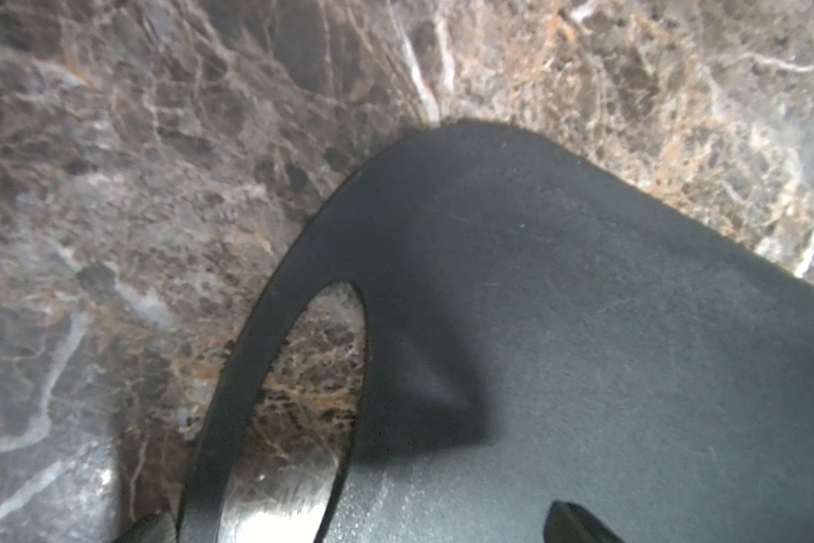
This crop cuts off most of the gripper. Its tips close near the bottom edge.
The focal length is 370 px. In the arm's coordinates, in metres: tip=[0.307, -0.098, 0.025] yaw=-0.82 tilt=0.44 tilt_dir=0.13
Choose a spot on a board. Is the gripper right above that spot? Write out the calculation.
Board: at (574, 313)
Going straight down, the gripper lands at: (341, 502)
Offset right in the image ≈ 0.075 m
Offset up in the image ≈ 0.050 m
Image right, in the arm's axes = (cos(yaw), sin(yaw)) = (cos(-0.82), sin(-0.82)) = (0.682, -0.731)
Image up, in the arm's axes = (-sin(yaw), cos(yaw)) = (0.731, 0.682)
Move = offset right × image right + offset up × image up = 0.075 × (0.682, -0.731) + 0.050 × (0.731, 0.682) = (0.088, -0.021) m
Goal = tip + move = (0.307, -0.098) + (0.088, -0.021) = (0.395, -0.119) m
Distance to move = √(0.088² + (-0.021)²) = 0.090 m
Lined up (within 0.02 m)? 0.090 ≥ 0.02, so no
